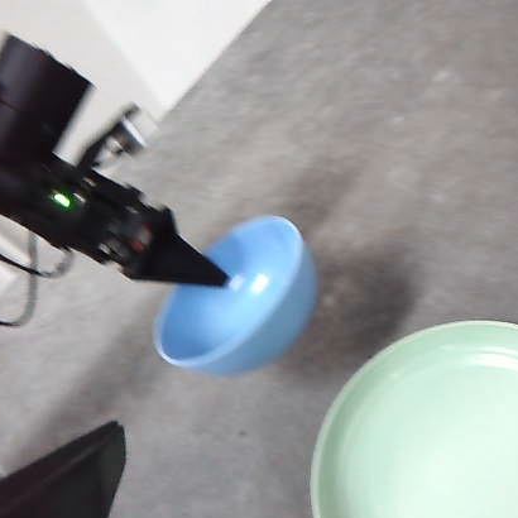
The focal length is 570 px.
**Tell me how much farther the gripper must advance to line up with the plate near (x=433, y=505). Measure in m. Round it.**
0.18 m.

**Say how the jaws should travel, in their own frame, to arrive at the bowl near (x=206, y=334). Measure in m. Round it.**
Left by 0.11 m / down by 0.12 m / forward by 0.33 m.

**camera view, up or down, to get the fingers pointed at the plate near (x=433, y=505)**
Down.

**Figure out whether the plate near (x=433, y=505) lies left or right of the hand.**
Right.

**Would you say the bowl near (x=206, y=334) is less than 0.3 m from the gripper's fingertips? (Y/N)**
N.

